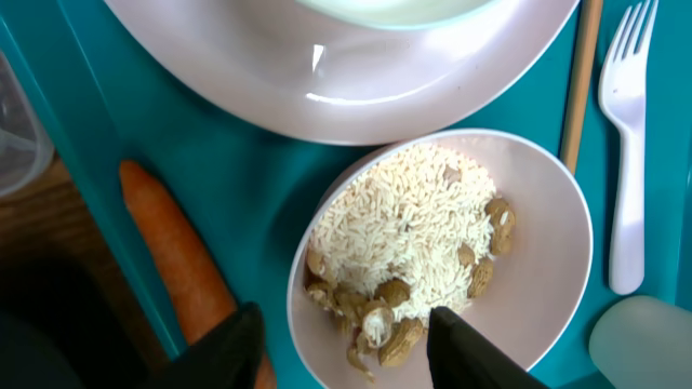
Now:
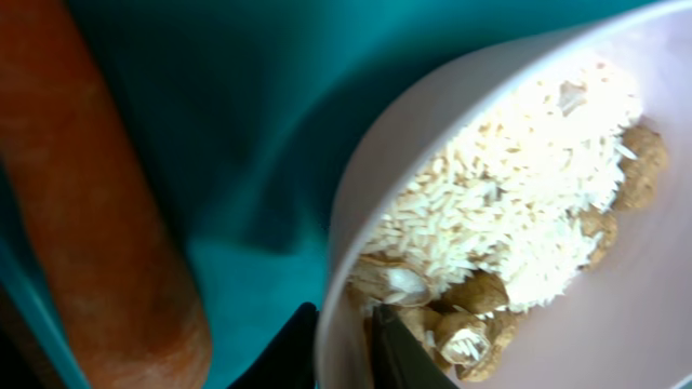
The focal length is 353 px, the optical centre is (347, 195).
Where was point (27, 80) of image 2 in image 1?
[178, 258]
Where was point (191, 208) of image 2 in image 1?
[249, 296]
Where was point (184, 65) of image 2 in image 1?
[236, 228]
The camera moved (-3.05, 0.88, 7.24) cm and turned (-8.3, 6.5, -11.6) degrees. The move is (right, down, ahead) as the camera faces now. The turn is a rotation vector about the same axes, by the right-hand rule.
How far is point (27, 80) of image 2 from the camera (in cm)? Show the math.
In image 1: (178, 258)
Lens distortion: small
Without the rotation = (178, 258) rotated by (8.3, -6.5, 11.6) degrees = (123, 168)
Disparity in x = 123 - 27 = 96 px
Pixels from centre = 123 - 347 = -224 px
Depth = (focal length · move right - pixels from centre · move ahead) / disparity = (353 · (-3.05) - (-224) · 7.24) / 96 = (-1076.65 - (-1621.76)) / 96 = 545.11 / 96 = 5.7 cm
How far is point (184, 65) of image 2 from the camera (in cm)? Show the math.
In image 1: (236, 228)
Lens distortion: small
Without the rotation = (236, 228) rotated by (8.3, -6.5, 11.6) degrees = (191, 149)
Disparity in y = 149 - 65 = 84 px
Pixels from centre = 149 - 195 = -46 px
Depth = (focal length · move down - pixels from centre · move ahead) / disparity = (353 · 0.88 - (-46) · 7.24) / 84 = (310.64 - (-333.04)) / 84 = 643.68 / 84 = 7.7 cm
